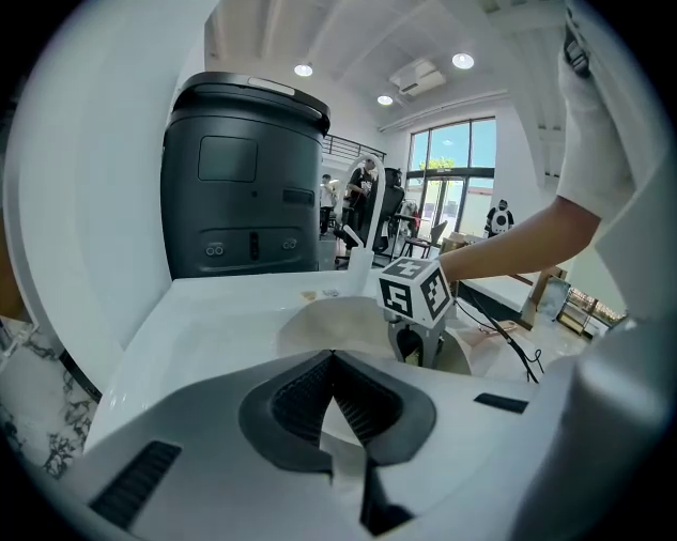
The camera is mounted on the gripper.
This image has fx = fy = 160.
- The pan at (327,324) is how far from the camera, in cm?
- About 33.7 centimetres.
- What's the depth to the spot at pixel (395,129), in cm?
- About 496.0 centimetres.
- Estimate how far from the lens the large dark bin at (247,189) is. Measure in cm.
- About 37.7 centimetres.
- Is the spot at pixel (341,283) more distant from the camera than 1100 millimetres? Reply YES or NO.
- NO.
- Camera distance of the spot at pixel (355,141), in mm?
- About 5035 millimetres.
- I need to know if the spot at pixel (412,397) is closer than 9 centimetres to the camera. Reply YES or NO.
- YES.
